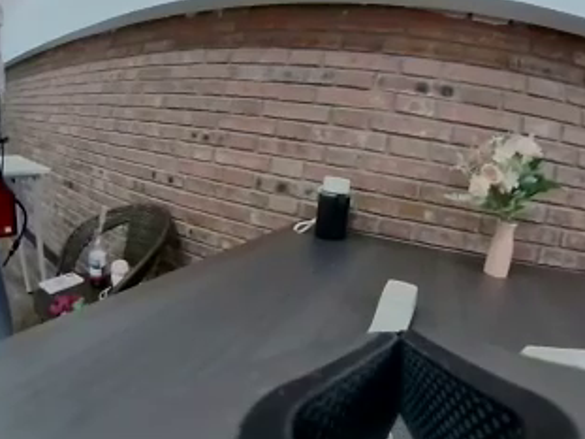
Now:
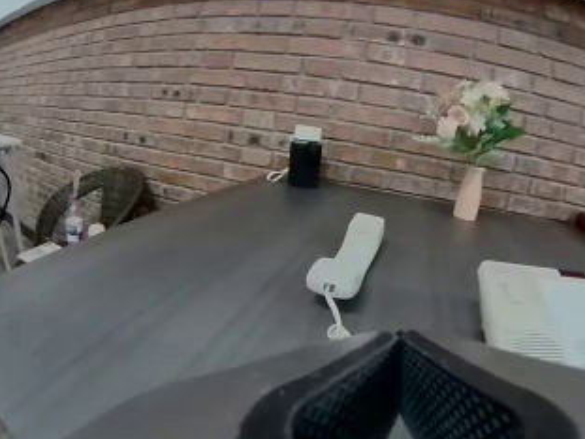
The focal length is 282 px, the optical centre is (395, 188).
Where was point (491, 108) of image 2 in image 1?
[524, 164]
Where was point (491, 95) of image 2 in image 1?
[524, 151]
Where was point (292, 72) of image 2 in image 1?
[321, 122]
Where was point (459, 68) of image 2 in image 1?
[488, 119]
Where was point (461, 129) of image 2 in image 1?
[494, 187]
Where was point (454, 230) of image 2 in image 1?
[485, 287]
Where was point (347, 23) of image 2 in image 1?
[375, 74]
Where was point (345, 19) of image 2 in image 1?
[373, 70]
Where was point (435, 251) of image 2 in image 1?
[469, 318]
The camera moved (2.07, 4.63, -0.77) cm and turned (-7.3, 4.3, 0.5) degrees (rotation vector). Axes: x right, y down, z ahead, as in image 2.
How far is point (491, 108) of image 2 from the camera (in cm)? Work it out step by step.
Same point in image 1: (524, 164)
Lens distortion: too large to triangulate
Estimated depth ≈ 56.4 cm
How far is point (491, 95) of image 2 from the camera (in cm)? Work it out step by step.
Same point in image 1: (524, 151)
Lens distortion: too large to triangulate
Estimated depth ≈ 53.8 cm
